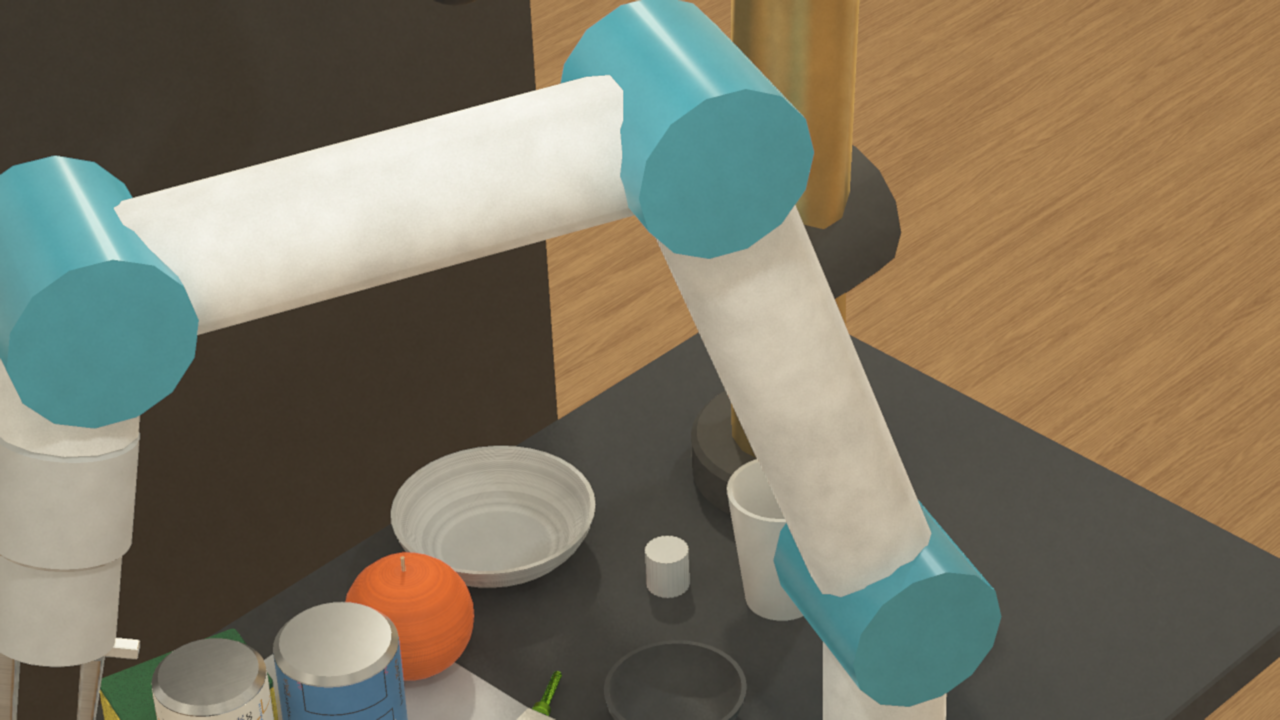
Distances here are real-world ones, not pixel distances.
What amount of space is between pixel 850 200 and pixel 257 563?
25.62 inches

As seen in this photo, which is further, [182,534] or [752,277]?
[182,534]

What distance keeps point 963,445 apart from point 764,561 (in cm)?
23.6

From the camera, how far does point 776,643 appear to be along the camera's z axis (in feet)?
6.538

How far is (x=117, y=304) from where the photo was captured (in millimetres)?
1436

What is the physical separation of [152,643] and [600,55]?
0.989m

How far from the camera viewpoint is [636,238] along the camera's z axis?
3642 millimetres

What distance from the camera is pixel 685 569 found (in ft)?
6.653

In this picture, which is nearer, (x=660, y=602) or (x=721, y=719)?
(x=721, y=719)

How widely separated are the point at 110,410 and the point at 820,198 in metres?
0.628

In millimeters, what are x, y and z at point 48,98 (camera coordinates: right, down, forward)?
(-391, -173, 2076)

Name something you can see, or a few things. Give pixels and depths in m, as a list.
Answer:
- bolt (548, 695): 1.947 m
- cap (667, 566): 2.018 m

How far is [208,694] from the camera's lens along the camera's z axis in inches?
70.44

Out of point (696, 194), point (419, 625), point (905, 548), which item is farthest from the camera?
point (419, 625)

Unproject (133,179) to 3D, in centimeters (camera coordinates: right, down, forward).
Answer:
(-34.9, -12.4, 216.0)

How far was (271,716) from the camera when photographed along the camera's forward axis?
1.823 m

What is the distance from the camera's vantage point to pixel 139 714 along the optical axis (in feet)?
6.258

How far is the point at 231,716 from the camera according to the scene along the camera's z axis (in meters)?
1.786
